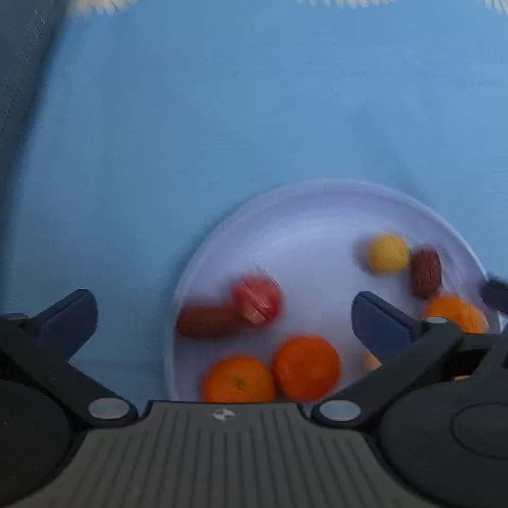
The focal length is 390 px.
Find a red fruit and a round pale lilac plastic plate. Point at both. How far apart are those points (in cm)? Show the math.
Red fruit: pixel (257, 295), depth ≈ 20.4 cm
Round pale lilac plastic plate: pixel (307, 233), depth ≈ 23.7 cm
Offset in the image plane ≈ 4.5 cm
Depth offset = 23.7 - 20.4 = 3.3 cm
Straight-line distance = sqrt(offset in the image plane^2 + depth offset^2) = sqrt(4.5^2 + 3.3^2) = 5.6 cm
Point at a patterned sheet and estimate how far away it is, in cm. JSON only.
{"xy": [439, 24], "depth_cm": 35.0}
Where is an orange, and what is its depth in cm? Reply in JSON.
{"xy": [239, 378], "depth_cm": 17.8}
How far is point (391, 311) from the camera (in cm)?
11.2
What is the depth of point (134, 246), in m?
0.244
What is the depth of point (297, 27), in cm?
34.4
